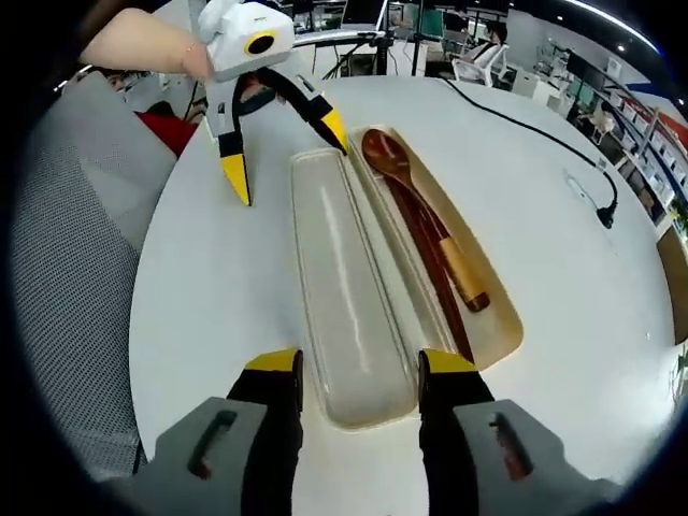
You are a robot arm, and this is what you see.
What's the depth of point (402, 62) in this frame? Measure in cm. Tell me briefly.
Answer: Point (402, 62) sits 140.8cm from the camera.
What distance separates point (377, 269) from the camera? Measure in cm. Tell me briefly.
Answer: From the lens, point (377, 269) is about 14.8cm away.
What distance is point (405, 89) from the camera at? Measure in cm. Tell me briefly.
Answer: Along the camera's viewing axis, point (405, 89) is 37.4cm out.
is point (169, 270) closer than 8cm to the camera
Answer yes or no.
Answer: no
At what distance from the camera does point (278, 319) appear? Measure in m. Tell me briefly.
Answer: Seen from the camera, point (278, 319) lies at a depth of 0.133m.
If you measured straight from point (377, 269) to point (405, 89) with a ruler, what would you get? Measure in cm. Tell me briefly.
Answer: Point (377, 269) and point (405, 89) sit about 42.4cm from each other.
